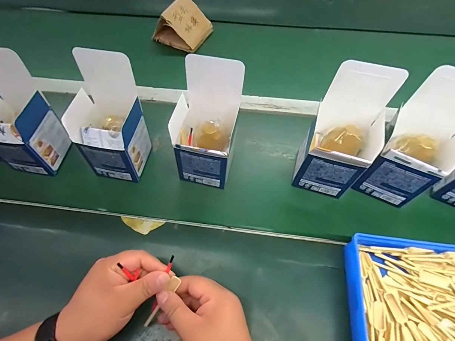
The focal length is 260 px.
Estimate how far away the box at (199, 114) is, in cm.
40.2
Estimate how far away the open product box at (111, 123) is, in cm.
40.4
